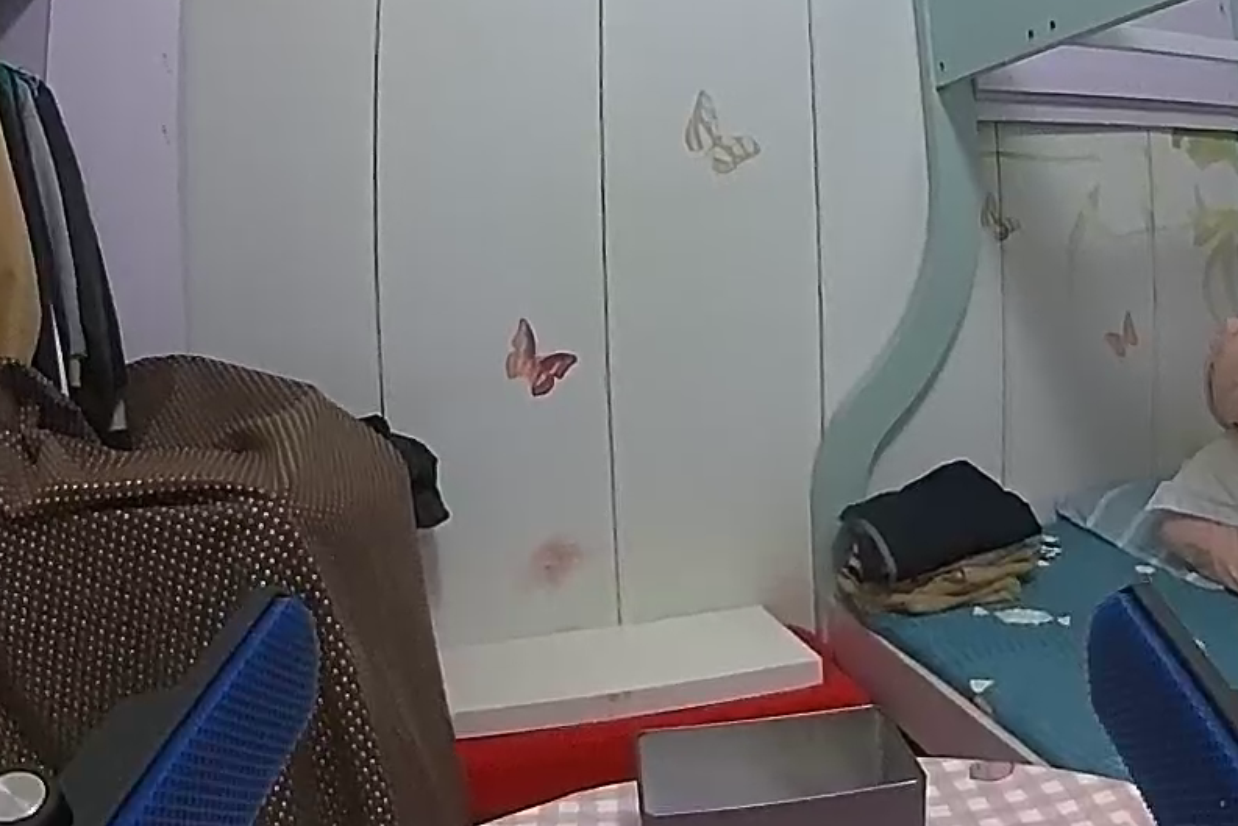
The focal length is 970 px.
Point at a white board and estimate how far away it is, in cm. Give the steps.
Location: (709, 200)
Edge pixels: (606, 234), (817, 230)
Apparent span = √((817 − 606)² + (234 − 230)²) = 211 px
Physical span ≈ 40.1 cm
Distance from the camera = focal length × physical span ÷ apparent span = 970 × 40.1 ÷ 211 = 184.3 cm
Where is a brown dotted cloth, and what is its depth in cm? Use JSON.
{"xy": [77, 580], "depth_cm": 79.3}
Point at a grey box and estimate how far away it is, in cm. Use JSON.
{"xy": [762, 812], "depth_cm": 43.0}
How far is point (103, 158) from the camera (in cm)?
139.3
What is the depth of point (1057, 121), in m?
1.943
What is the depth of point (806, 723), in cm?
52.3
